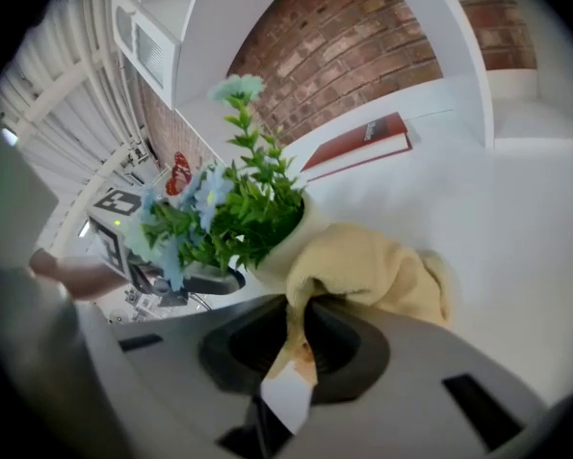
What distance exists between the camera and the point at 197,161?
1470 millimetres

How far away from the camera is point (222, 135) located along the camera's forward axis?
20.53 inches

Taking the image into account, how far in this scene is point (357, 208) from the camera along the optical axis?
19.8 cm

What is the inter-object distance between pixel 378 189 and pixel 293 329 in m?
0.213

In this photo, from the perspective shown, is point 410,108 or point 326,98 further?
point 326,98

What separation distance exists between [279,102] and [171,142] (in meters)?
1.837

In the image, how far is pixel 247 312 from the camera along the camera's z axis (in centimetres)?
7.5

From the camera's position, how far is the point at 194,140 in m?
1.127

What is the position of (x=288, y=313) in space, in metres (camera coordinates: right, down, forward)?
(0.001, 0.062, 0.100)

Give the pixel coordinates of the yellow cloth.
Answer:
[377,272]

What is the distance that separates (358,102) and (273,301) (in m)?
0.590

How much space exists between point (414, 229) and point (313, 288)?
0.125 meters

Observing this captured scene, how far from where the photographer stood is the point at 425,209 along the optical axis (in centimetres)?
12.3

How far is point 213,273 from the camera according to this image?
114 mm

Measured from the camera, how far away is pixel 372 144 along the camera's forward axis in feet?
0.722

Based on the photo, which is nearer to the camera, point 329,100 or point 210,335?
point 210,335

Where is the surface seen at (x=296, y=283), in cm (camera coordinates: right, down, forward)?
(0.6, 3.7, 9.5)

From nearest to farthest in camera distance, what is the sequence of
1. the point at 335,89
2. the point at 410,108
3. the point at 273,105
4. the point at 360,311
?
the point at 360,311 < the point at 410,108 < the point at 335,89 < the point at 273,105
